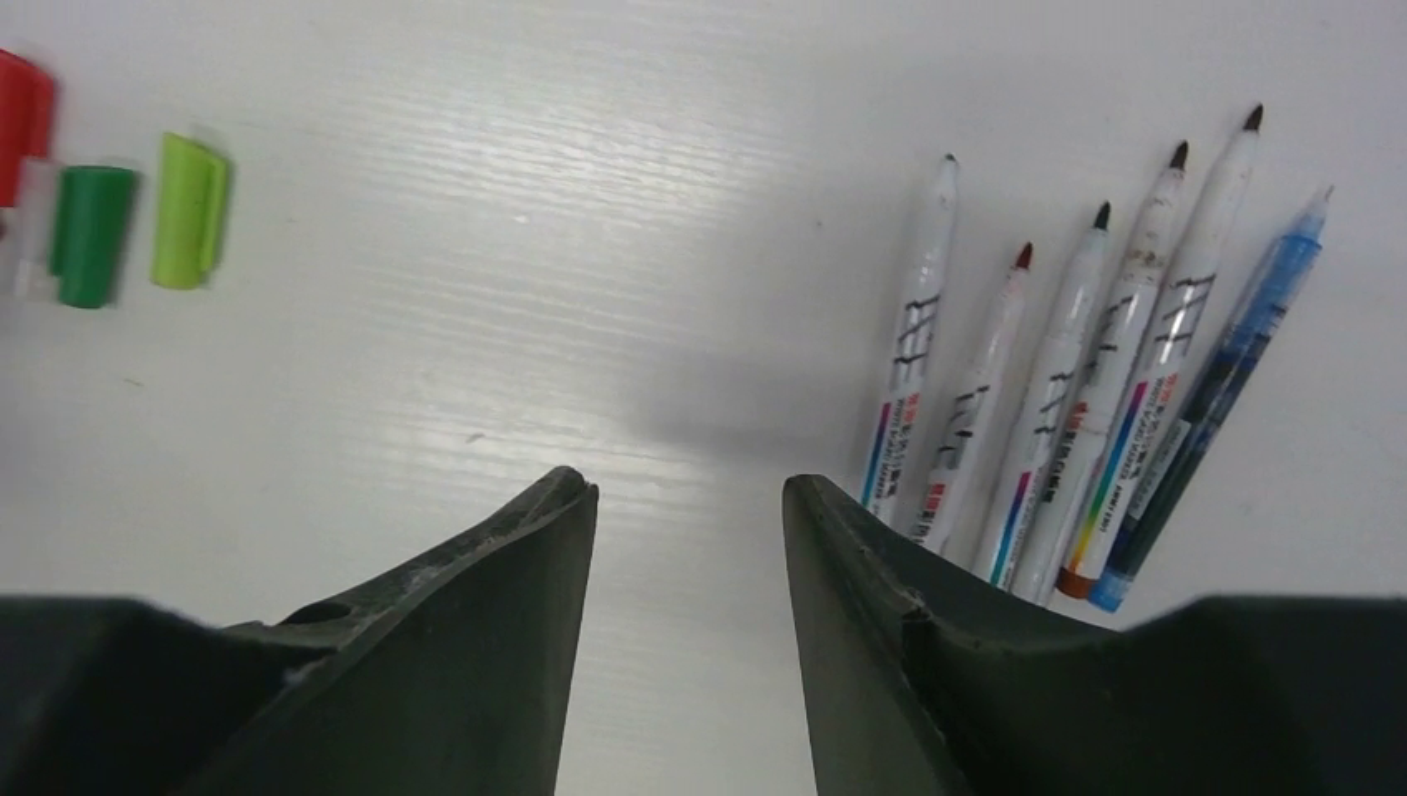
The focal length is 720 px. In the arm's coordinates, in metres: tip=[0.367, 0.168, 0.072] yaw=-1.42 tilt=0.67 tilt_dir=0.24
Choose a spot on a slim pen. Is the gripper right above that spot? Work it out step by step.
Slim pen: pixel (1286, 264)
Going straight down, the gripper lands at: (703, 417)
Offset right in the picture ≈ 0.150 m
Offset up in the picture ≈ 0.046 m
Picture right, in the arm's axes = (cos(yaw), sin(yaw)) = (cos(-1.42), sin(-1.42)) = (0.150, -0.989)
Picture up, in the arm's axes = (-sin(yaw), cos(yaw)) = (0.989, 0.150)
Move = offset right · picture right + offset up · picture up = 0.150 · (0.150, -0.989) + 0.046 · (0.989, 0.150) = (0.068, -0.141) m
Goal = tip + move = (0.367, 0.168) + (0.068, -0.141) = (0.435, 0.027) m
Length of the move = √(0.068² + (-0.141)²) = 0.157 m
Lined up (within 0.02 m)? 0.157 ≥ 0.02, so no
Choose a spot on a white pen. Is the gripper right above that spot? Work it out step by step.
White pen: pixel (974, 405)
Going straight down, the gripper lands at: (703, 417)
Offset right in the picture ≈ 0.075 m
Offset up in the picture ≈ 0.006 m
Picture right, in the arm's axes = (cos(yaw), sin(yaw)) = (cos(-1.42), sin(-1.42)) = (0.150, -0.989)
Picture up, in the arm's axes = (-sin(yaw), cos(yaw)) = (0.989, 0.150)
Move = offset right · picture right + offset up · picture up = 0.075 · (0.150, -0.989) + 0.006 · (0.989, 0.150) = (0.017, -0.073) m
Goal = tip + move = (0.367, 0.168) + (0.017, -0.073) = (0.384, 0.095) m
Length of the move = √(0.017² + (-0.073)²) = 0.075 m
Lined up (within 0.02 m)? 0.075 ≥ 0.02, so no
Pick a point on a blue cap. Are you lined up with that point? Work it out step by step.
Blue cap: pixel (1105, 597)
Going straight down, the gripper lands at: (703, 417)
Offset right in the picture ≈ 0.116 m
Offset up in the picture ≈ -0.049 m
Picture right, in the arm's axes = (cos(yaw), sin(yaw)) = (cos(-1.42), sin(-1.42)) = (0.150, -0.989)
Picture up, in the arm's axes = (-sin(yaw), cos(yaw)) = (0.989, 0.150)
Move = offset right · picture right + offset up · picture up = 0.116 · (0.150, -0.989) + (-0.049) · (0.989, 0.150) = (-0.031, -0.122) m
Goal = tip + move = (0.367, 0.168) + (-0.031, -0.122) = (0.336, 0.046) m
Length of the move = √((-0.031)² + (-0.122)²) = 0.126 m
Lined up (within 0.02 m)? 0.126 ≥ 0.02, so no
